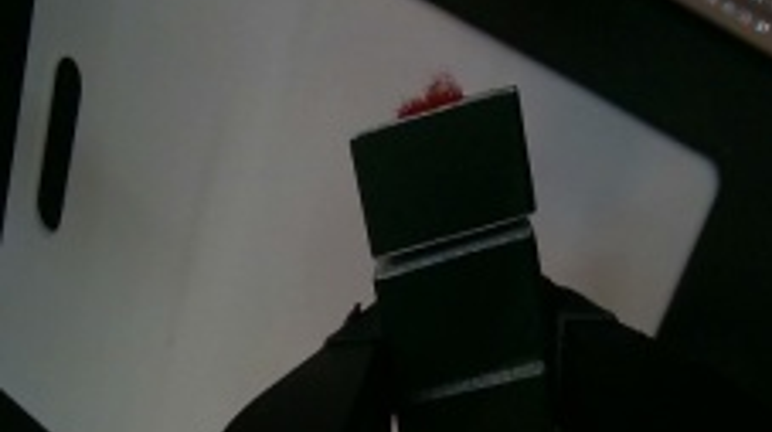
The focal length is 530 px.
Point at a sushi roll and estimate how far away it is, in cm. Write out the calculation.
Position in the image: (443, 185)
Opposite edges: (386, 341), (543, 315)
Size in the image = sqrt((543 - 386)^2 + (341 - 315)^2) = 159 px
Physical size ≈ 3.3 cm
Depth = focal length * physical size / size in the image = 530 * 3.3 / 159 = 11.0 cm
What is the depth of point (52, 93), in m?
0.329
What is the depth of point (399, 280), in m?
0.110
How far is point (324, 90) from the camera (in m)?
0.267
